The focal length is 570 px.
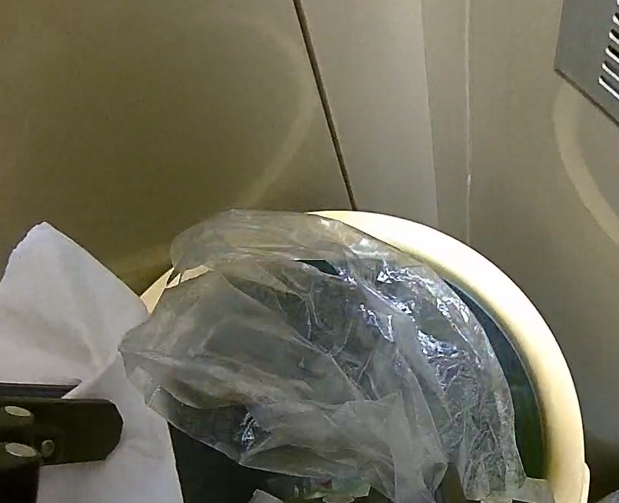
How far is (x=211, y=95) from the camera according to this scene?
288 mm

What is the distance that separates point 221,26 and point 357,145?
0.444 ft

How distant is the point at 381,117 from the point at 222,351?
0.249m

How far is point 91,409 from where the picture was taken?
16.3 centimetres

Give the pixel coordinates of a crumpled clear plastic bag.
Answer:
[309, 349]

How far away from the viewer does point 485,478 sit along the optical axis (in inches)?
5.03

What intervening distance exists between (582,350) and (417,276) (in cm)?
22.1

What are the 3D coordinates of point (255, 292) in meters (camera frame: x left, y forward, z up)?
(0.015, 0.157, -0.011)

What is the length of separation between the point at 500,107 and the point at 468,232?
0.504ft

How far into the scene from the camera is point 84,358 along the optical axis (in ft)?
0.592

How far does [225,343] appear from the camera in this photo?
0.144 m

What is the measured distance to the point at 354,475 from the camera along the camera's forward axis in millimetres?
126

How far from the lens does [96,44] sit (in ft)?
0.768

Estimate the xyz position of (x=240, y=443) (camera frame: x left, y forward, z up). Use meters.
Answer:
(0.018, 0.136, -0.046)

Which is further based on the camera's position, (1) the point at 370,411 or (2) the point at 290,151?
(2) the point at 290,151

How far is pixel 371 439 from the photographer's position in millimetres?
127

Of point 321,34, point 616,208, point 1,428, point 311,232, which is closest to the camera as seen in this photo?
point 1,428

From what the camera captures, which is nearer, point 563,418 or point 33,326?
point 33,326
